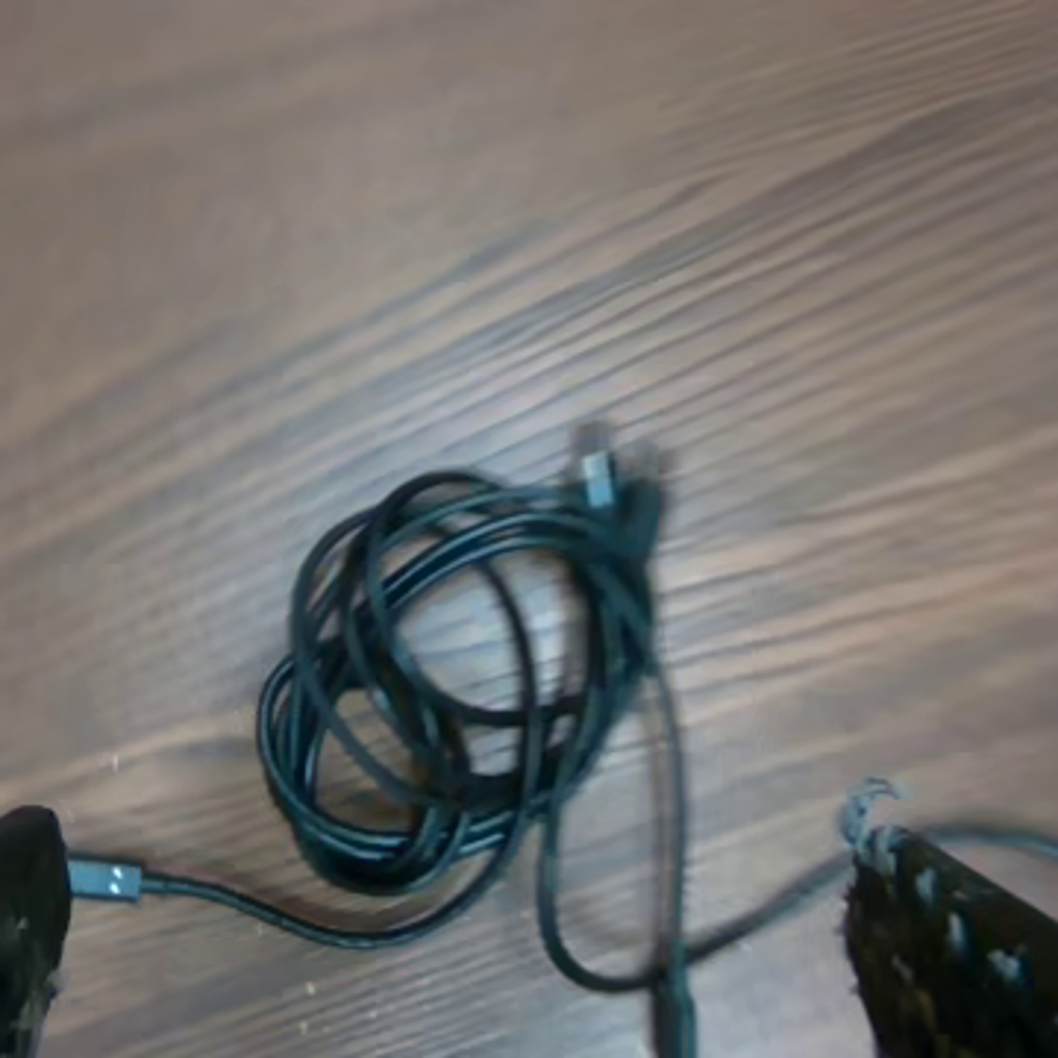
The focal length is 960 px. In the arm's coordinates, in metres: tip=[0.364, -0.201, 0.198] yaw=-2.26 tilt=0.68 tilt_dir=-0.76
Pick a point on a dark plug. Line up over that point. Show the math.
Dark plug: pixel (636, 506)
Where the gripper would land: (429, 786)
Error right in the image ≈ 0.062 m
Error up in the image ≈ 0.084 m
Image right, in the arm's axes = (cos(yaw), sin(yaw)) = (cos(-2.26), sin(-2.26)) = (-0.636, -0.772)
Image up, in the arm's axes = (-sin(yaw), cos(yaw)) = (0.772, -0.636)
Move = error right × image right + error up × image up = 0.062 × (-0.636, -0.772) + 0.084 × (0.772, -0.636) = (0.025, -0.101) m
New position = tip + move = (0.364, -0.201) + (0.025, -0.101) = (0.389, -0.302) m
Distance to move = √(0.025² + (-0.101)²) = 0.104 m
Already lined up (within 0.02 m)? 0.104 ≥ 0.02, so no
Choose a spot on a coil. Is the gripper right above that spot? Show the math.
Coil: pixel (445, 706)
Where the gripper would land: (429, 786)
Error right in the image ≈ 0.005 m
Error up in the image ≈ 0.022 m
Image right, in the arm's axes = (cos(yaw), sin(yaw)) = (cos(-2.26), sin(-2.26)) = (-0.636, -0.772)
Image up, in the arm's axes = (-sin(yaw), cos(yaw)) = (0.772, -0.636)
Move = error right × image right + error up × image up = 0.005 × (-0.636, -0.772) + 0.022 × (0.772, -0.636) = (0.014, -0.018) m
New position = tip + move = (0.364, -0.201) + (0.014, -0.018) = (0.378, -0.219) m
Distance to move = √(0.014² + (-0.018)²) = 0.023 m
Lined up (within 0.02 m)? 0.023 ≥ 0.02, so no
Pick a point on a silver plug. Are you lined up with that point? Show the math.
Silver plug: pixel (110, 880)
Where the gripper would land: (429, 786)
Error right in the image ≈ -0.090 m
Error up in the image ≈ -0.028 m
Image right, in the arm's axes = (cos(yaw), sin(yaw)) = (cos(-2.26), sin(-2.26)) = (-0.636, -0.772)
Image up, in the arm's axes = (-sin(yaw), cos(yaw)) = (0.772, -0.636)
Move = error right × image right + error up × image up = -0.090 × (-0.636, -0.772) + (-0.028) × (0.772, -0.636) = (0.036, 0.087) m
New position = tip + move = (0.364, -0.201) + (0.036, 0.087) = (0.400, -0.114) m
Distance to move = √(0.036² + 0.087²) = 0.094 m
Lined up (within 0.02 m)? 0.094 ≥ 0.02, so no
